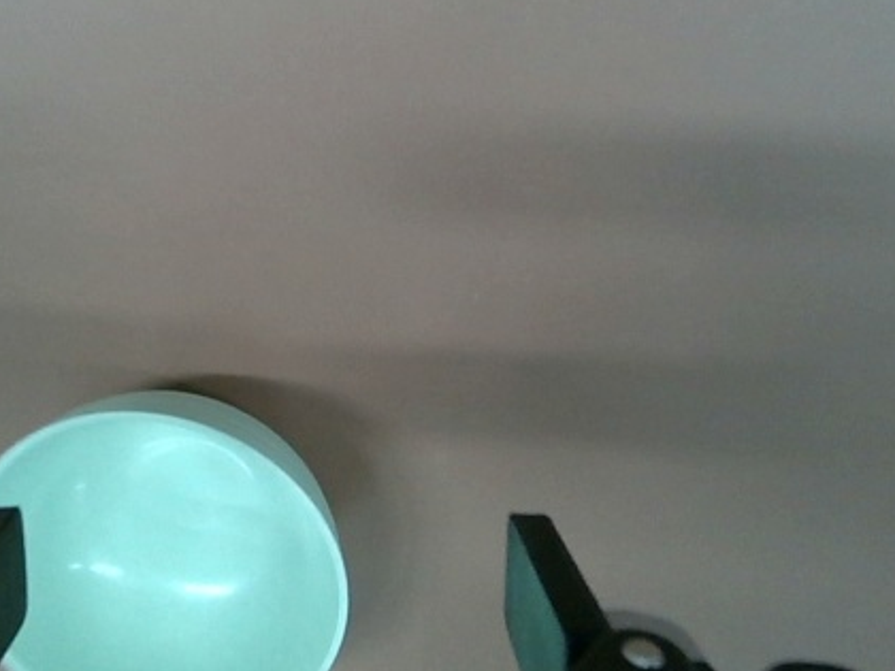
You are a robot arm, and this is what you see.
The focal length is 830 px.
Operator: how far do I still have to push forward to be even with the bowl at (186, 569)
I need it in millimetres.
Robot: 162 mm
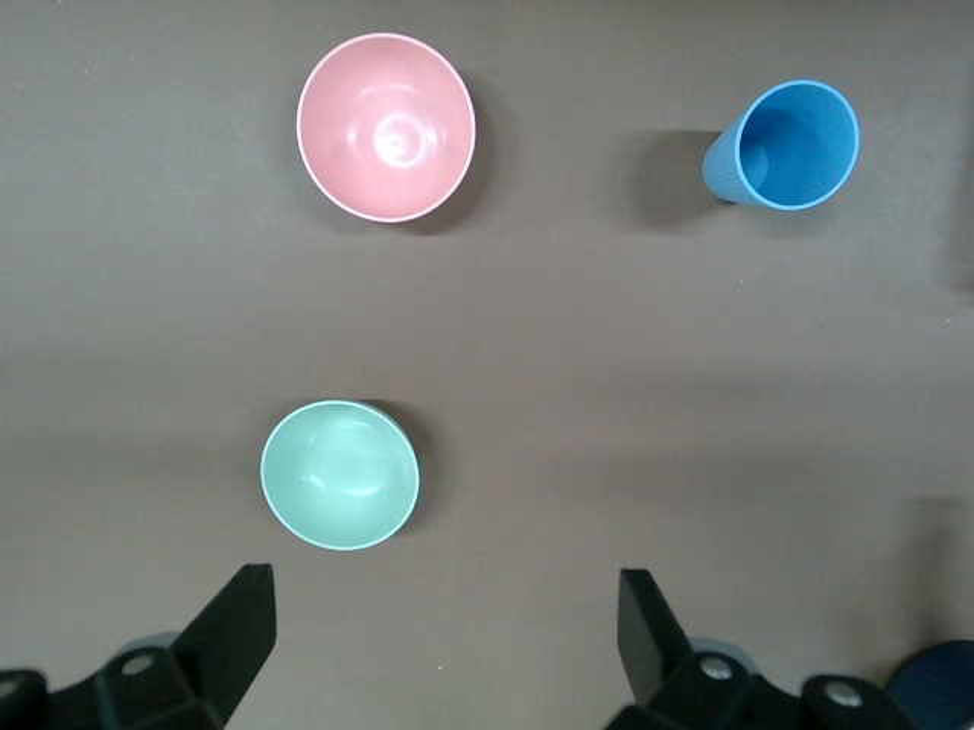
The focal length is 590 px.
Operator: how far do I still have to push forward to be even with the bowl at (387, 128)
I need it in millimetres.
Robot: 347 mm
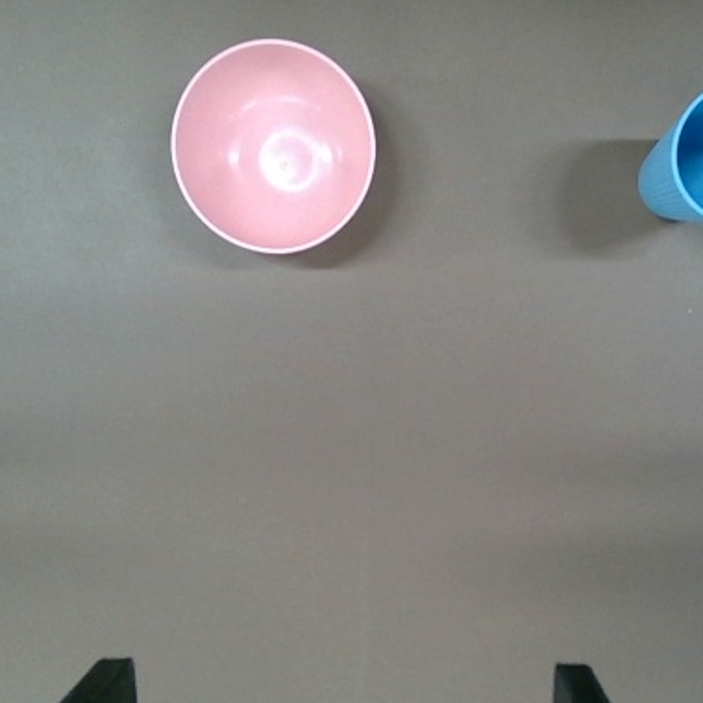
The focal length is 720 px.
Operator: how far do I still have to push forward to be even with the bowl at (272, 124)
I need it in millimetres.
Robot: 372 mm
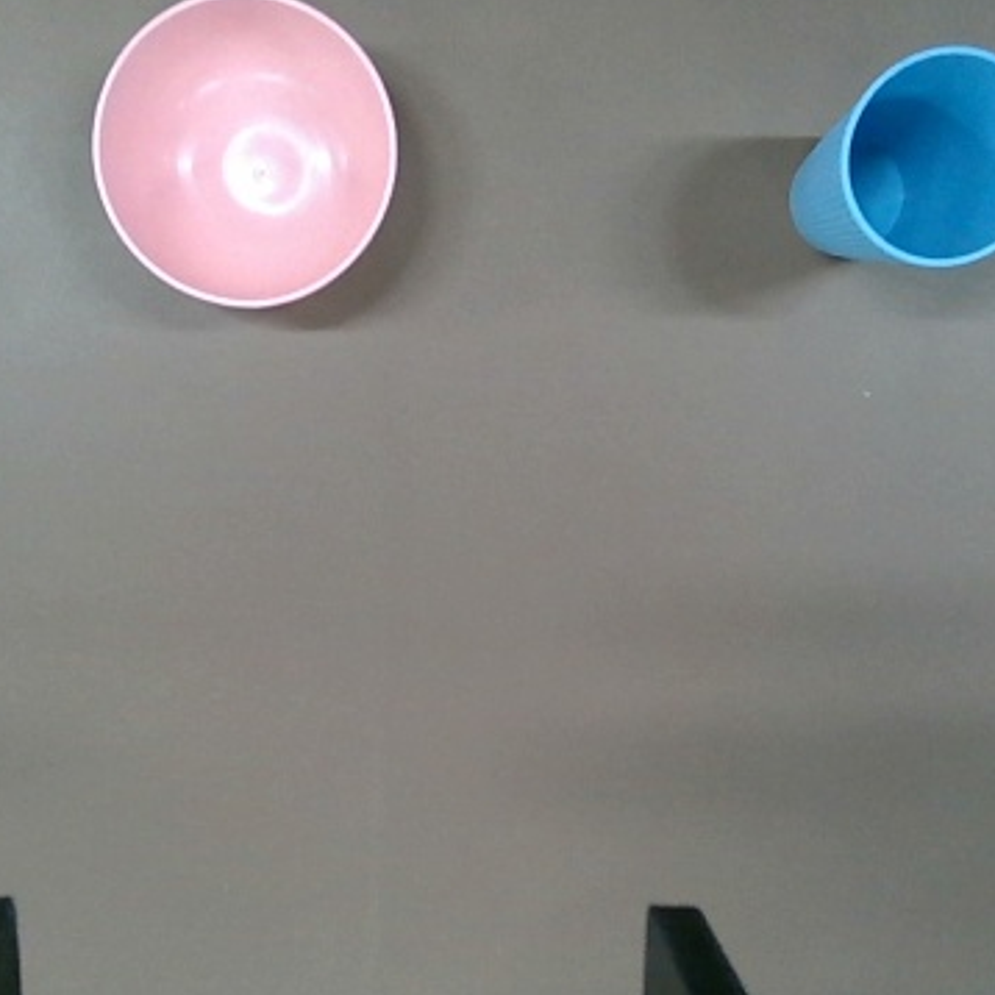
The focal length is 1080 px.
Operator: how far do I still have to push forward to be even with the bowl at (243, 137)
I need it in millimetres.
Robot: 378 mm
